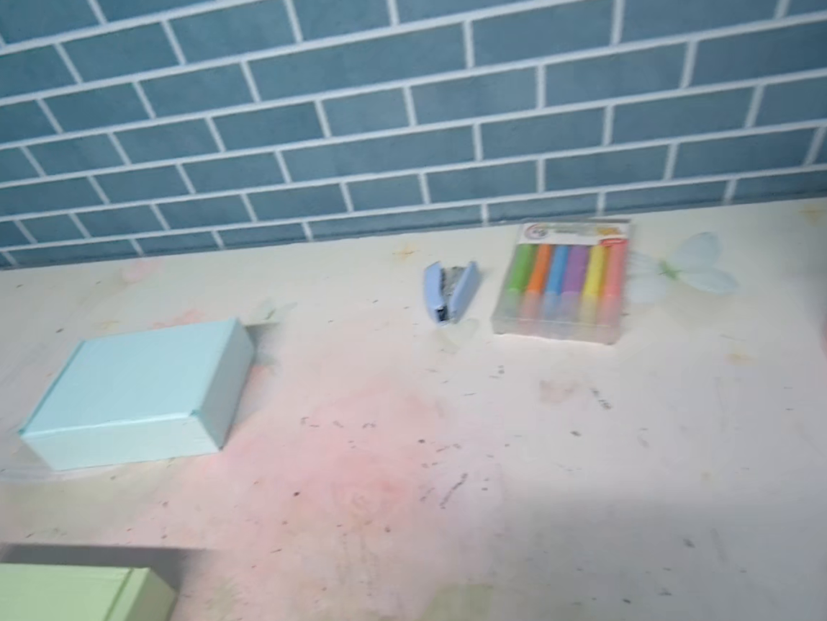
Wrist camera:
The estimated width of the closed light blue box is 12cm.
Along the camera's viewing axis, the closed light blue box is 38cm out.
